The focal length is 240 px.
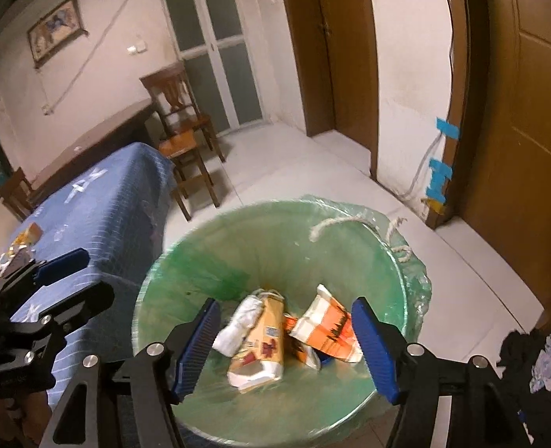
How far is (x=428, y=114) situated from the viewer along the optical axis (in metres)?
0.848

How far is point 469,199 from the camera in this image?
100.6cm

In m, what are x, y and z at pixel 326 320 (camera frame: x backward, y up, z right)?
(-0.266, -0.115, 0.061)

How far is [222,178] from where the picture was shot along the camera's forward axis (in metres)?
1.882

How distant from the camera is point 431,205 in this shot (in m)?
1.086

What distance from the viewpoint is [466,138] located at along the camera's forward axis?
75.4cm

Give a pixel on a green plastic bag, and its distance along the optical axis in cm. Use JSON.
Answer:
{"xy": [192, 254], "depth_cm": 26.3}

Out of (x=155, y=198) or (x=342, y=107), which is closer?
(x=155, y=198)

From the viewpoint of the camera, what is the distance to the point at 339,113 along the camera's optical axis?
1.936m

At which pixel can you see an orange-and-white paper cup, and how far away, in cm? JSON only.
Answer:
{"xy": [326, 324], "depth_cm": 26.3}

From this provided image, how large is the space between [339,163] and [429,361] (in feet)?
5.877

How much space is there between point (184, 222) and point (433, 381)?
167.1 cm

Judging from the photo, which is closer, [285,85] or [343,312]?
[343,312]

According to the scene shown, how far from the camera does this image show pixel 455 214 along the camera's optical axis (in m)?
1.139

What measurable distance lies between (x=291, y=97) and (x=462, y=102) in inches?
66.90

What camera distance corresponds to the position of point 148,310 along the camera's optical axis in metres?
0.202

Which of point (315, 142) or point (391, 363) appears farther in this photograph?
point (315, 142)

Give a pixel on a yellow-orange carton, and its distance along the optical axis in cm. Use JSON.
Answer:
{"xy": [263, 344], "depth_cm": 25.4}

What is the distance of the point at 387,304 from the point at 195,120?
2153 millimetres

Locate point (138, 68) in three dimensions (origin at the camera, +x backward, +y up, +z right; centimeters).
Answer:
(-160.0, 143.5, -126.4)
